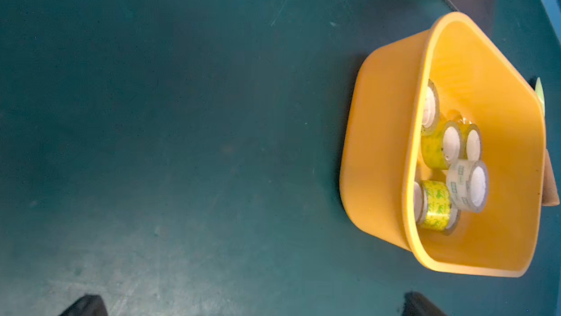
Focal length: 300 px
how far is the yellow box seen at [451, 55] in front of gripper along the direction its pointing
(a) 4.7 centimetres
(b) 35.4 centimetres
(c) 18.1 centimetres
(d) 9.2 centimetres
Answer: (c)
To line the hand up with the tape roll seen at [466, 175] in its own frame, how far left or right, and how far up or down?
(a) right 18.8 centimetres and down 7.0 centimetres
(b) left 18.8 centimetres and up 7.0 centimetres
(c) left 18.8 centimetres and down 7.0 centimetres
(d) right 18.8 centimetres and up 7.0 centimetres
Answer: (a)
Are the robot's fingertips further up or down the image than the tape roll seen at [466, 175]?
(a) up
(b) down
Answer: (b)
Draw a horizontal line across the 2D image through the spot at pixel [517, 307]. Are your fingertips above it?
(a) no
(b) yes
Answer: (b)
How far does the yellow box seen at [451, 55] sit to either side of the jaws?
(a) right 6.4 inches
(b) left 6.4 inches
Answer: (a)
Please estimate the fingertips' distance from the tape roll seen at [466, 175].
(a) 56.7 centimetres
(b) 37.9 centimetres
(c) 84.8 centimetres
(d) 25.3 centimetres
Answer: (d)
